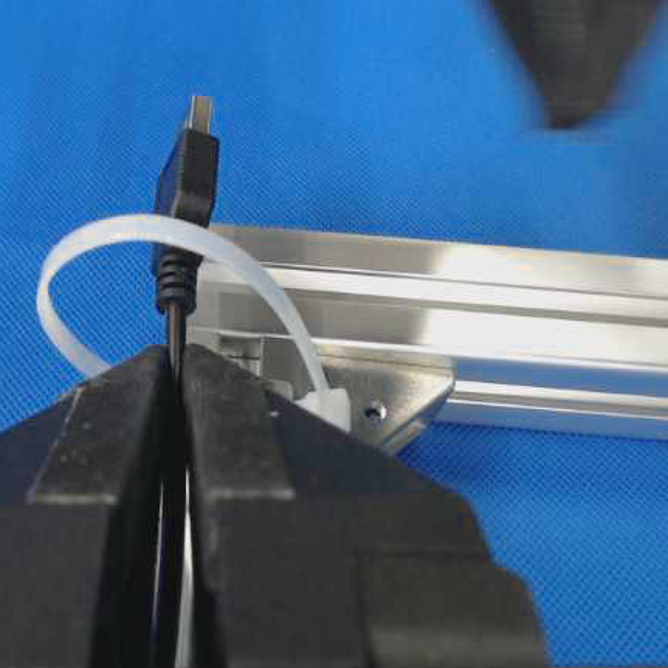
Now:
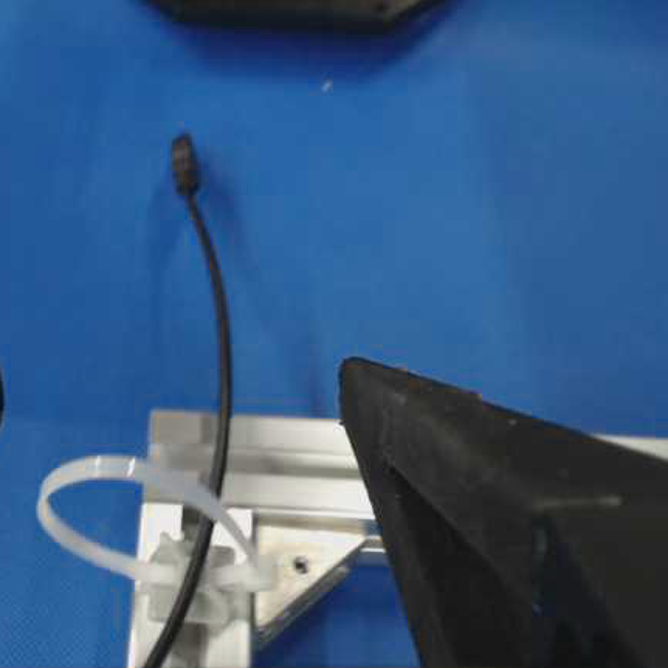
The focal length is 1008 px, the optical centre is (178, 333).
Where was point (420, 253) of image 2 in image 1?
[503, 123]
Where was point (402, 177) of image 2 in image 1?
[479, 39]
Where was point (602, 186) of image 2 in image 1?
out of view
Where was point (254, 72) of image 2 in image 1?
out of view
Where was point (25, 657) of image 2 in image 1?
hidden
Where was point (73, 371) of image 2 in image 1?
hidden
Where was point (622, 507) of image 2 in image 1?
on the gripper
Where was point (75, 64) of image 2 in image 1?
out of view
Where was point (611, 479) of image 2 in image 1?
on the gripper
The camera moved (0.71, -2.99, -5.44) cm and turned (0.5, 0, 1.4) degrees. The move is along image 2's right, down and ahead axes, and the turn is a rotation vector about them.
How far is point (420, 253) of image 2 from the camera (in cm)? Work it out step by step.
Same point in image 1: (503, 123)
Lens distortion: small
With the camera's turn undone = (503, 123) rotated by (-0.5, 0, -1.4) degrees = (497, 124)
Shift in y = 124 - 253 = -129 px
Pixels from centre = 124 - 333 = -209 px
Depth = (focal length * move down - pixels from centre * move ahead) / shift = (1008 * (-2.99) - (-209) * (-5.44)) / (-129) = (-3013.92 - 1136.96) / (-129) = -4150.88 / (-129) = 32.2 cm
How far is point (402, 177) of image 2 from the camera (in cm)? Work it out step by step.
Same point in image 1: (479, 39)
Lens distortion: small
With the camera's turn undone = (479, 39) rotated by (-0.5, 0, -1.4) degrees = (471, 41)
Shift in y = 41 - 177 = -136 px
Pixels from centre = 41 - 333 = -292 px
Depth = (focal length * move down - pixels from centre * move ahead) / shift = (1008 * (-2.99) - (-292) * (-5.44)) / (-136) = (-3013.92 - 1588.48) / (-136) = -4602.4 / (-136) = 33.8 cm
